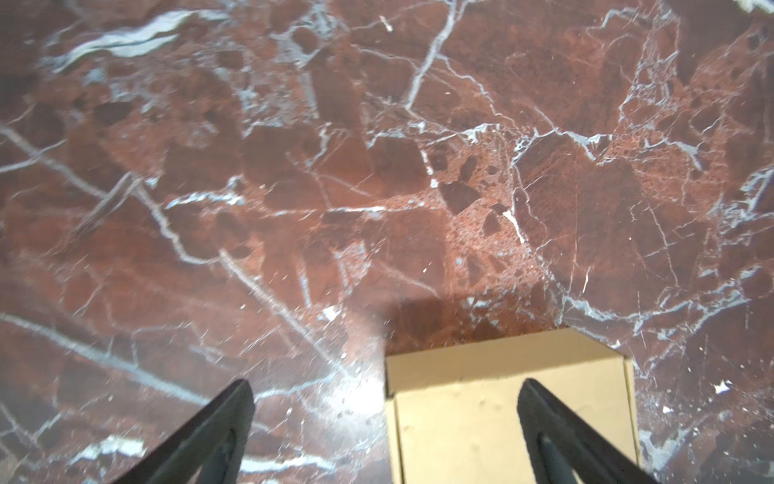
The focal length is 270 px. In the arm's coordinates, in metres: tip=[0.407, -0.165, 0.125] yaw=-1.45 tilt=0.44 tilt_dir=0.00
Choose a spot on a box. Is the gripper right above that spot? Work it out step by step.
Box: pixel (452, 389)
Going straight down, the gripper lands at: (374, 307)
Gap right in the picture ~ 0.047 m
Gap up in the picture ~ -0.037 m
Picture right, in the arm's axes = (cos(yaw), sin(yaw)) = (cos(-1.45), sin(-1.45)) = (0.121, -0.993)
Picture up, in the arm's axes = (-sin(yaw), cos(yaw)) = (0.993, 0.121)
Move = gap right * picture right + gap up * picture up = 0.047 * (0.121, -0.993) + (-0.037) * (0.993, 0.121) = (-0.031, -0.051) m
New position = tip + move = (0.407, -0.165) + (-0.031, -0.051) = (0.376, -0.216) m
Length of the move = sqrt((-0.031)**2 + (-0.051)**2) = 0.060 m
Lined up (within 0.02 m)? 0.060 >= 0.02, so no
